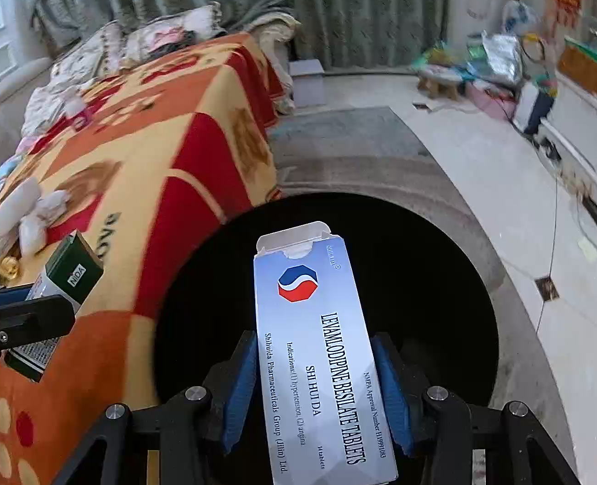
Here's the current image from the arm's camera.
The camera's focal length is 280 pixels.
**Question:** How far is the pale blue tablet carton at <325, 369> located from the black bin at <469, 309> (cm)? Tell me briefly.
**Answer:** Best guess: 10.9 centimetres.

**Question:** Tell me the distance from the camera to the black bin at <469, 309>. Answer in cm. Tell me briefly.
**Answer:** Maybe 14.8 centimetres.

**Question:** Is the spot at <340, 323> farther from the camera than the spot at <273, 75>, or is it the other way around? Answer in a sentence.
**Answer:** My answer is the spot at <273, 75>.

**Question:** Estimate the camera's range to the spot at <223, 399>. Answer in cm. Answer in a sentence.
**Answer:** I'd say 7.3 centimetres.

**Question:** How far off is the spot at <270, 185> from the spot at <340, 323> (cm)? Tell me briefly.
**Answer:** Roughly 50.7 centimetres.

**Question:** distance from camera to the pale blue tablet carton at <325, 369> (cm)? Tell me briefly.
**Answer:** 9.6 centimetres, roughly.

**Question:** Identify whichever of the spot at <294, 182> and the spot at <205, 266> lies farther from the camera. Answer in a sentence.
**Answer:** The spot at <294, 182> is farther.

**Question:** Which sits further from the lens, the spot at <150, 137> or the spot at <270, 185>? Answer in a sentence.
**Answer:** The spot at <270, 185> is more distant.

